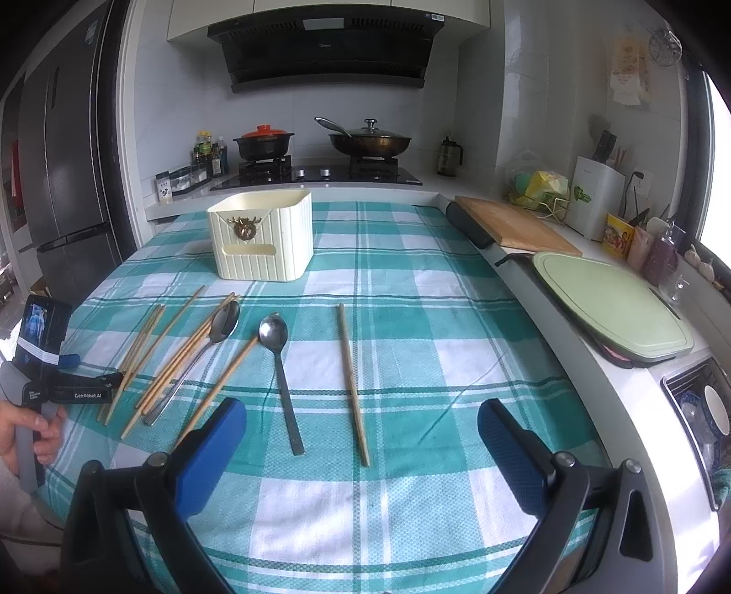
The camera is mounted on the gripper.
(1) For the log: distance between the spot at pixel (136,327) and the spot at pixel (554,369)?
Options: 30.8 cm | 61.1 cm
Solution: 61.1 cm
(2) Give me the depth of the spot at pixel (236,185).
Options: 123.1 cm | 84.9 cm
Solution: 84.9 cm
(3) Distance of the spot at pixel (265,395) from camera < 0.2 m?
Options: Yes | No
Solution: No
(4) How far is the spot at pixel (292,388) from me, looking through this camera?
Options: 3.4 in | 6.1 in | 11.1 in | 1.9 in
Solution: 11.1 in
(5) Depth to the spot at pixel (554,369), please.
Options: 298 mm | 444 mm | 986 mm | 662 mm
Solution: 298 mm
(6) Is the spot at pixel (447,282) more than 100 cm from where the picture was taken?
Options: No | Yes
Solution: No
